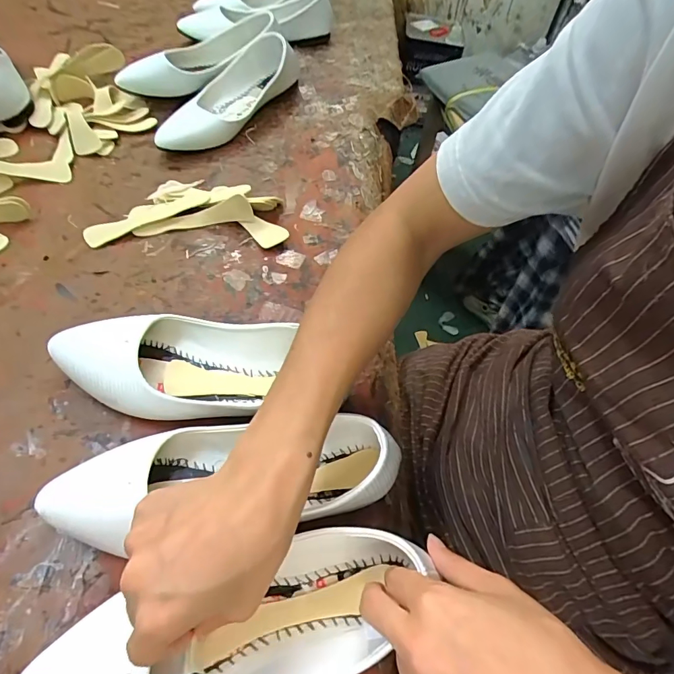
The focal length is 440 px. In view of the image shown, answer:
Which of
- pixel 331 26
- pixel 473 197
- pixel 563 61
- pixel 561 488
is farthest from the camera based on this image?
pixel 331 26

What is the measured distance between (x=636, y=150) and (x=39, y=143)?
0.670 meters

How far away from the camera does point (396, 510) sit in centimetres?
35.4

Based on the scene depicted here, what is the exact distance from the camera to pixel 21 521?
0.319 metres

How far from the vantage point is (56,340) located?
37.0 centimetres

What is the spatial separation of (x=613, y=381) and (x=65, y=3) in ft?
3.660

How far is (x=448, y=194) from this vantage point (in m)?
0.283

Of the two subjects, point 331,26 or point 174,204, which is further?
point 331,26

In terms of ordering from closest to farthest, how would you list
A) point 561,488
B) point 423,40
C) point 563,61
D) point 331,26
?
point 563,61, point 561,488, point 331,26, point 423,40

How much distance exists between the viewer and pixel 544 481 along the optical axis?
323mm

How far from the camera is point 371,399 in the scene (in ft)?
1.320

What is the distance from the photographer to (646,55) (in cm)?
19.4

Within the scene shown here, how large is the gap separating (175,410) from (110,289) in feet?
0.581

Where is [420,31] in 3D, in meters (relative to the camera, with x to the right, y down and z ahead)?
(0.322, -1.173, 1.679)

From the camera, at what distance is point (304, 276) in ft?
1.557

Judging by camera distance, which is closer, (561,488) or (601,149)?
(601,149)

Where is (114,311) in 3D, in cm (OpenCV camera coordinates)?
(-22.1, -2.6, 43.4)

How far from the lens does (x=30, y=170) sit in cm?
52.8

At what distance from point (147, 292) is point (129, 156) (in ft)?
0.815

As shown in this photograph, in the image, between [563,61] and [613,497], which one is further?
[613,497]

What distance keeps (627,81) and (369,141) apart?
0.471m

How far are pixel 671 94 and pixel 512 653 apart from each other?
0.264m

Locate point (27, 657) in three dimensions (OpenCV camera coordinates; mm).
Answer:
(-195, 202, 276)
